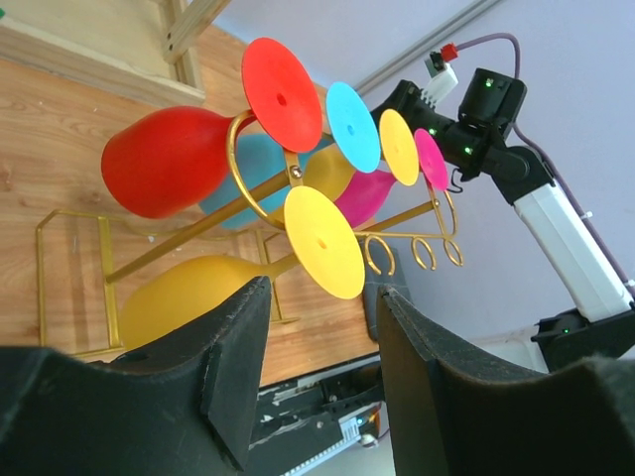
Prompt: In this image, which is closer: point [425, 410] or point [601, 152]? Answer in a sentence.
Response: Point [425, 410] is closer.

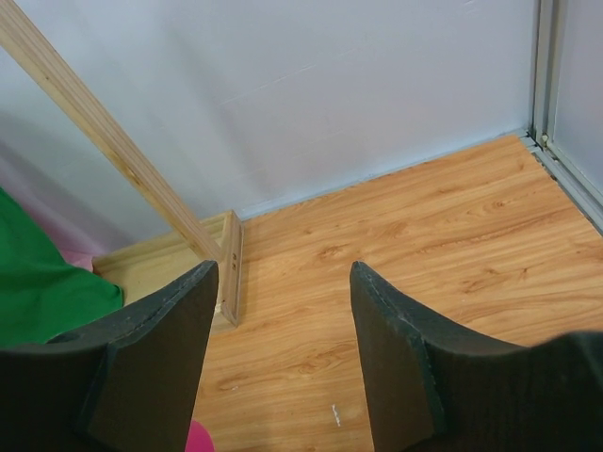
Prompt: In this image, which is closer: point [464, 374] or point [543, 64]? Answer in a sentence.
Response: Point [464, 374] is closer.

